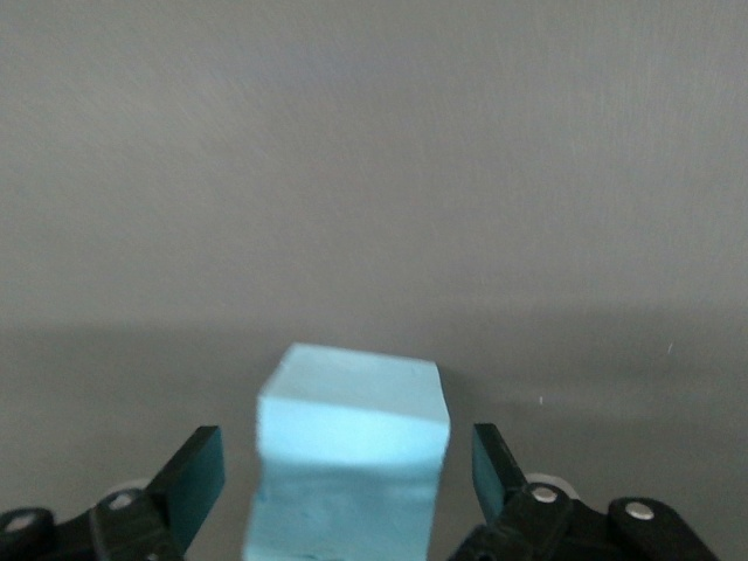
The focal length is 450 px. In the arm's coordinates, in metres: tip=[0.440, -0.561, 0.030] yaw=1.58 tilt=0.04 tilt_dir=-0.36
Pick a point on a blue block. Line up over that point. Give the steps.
Blue block: pixel (352, 449)
Going straight down, the gripper lands at: (349, 456)
Error right in the image ≈ 0.003 m
Error up in the image ≈ 0.012 m
Image right, in the arm's axes = (cos(yaw), sin(yaw)) = (cos(1.58), sin(1.58)) = (-0.009, 1.000)
Image up, in the arm's axes = (-sin(yaw), cos(yaw)) = (-1.000, -0.009)
Move = error right * image right + error up * image up = 0.003 * (-0.009, 1.000) + 0.012 * (-1.000, -0.009) = (-0.012, 0.003) m
New position = tip + move = (0.440, -0.561) + (-0.012, 0.003) = (0.428, -0.558) m
Distance to move = sqrt((-0.012)^2 + 0.003^2) = 0.012 m
Lined up before moving (within 0.02 m)? 0.012 < 0.02, so yes
